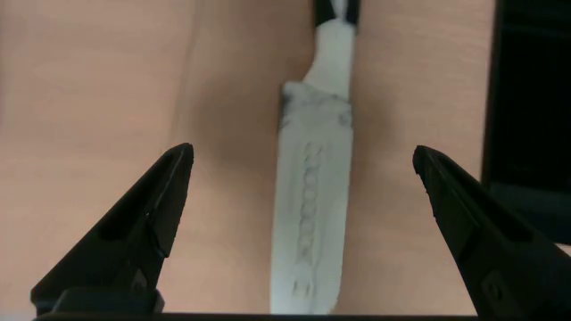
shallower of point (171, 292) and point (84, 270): Point (84, 270).
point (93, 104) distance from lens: 18.2 cm.
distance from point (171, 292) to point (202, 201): 5.5 cm.
